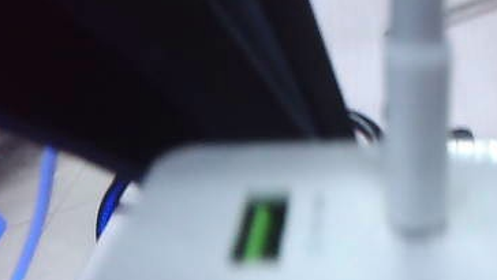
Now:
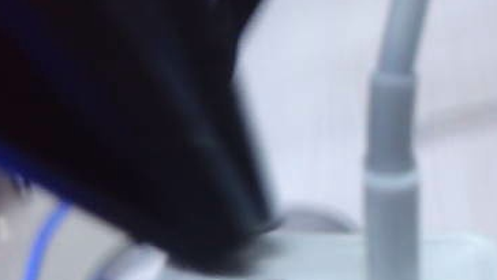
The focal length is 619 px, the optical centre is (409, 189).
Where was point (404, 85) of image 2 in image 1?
moved
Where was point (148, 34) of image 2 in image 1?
moved
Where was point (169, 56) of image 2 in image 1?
moved
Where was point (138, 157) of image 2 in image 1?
moved
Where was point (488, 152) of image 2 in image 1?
out of view
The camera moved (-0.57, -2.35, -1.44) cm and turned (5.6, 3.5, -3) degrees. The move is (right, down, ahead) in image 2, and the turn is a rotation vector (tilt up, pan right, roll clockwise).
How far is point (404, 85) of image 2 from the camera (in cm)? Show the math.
Same point in image 1: it moved, so can't triangulate
Depth ≈ 6.7 cm
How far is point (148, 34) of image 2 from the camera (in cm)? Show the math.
Same point in image 1: it moved, so can't triangulate
Depth ≈ 7.0 cm
